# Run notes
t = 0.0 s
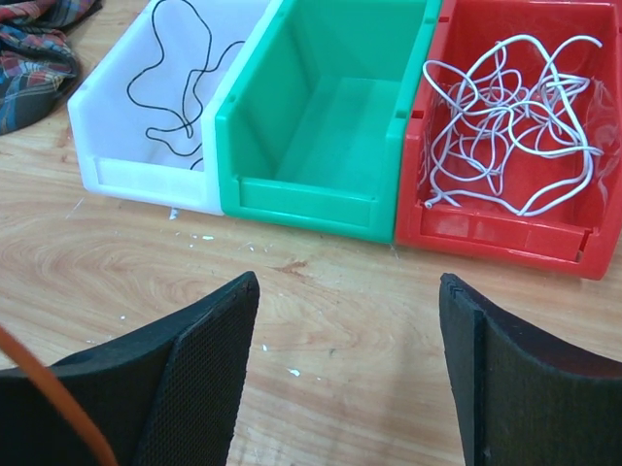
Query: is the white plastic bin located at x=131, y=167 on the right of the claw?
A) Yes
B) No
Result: B)
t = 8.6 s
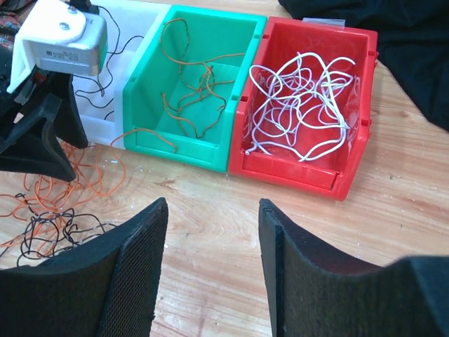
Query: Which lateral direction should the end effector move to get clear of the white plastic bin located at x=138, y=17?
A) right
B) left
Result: A)
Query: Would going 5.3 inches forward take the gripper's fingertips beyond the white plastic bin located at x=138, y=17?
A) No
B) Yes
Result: A)
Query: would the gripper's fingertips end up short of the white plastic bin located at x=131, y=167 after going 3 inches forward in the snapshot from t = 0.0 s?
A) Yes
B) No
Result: A)
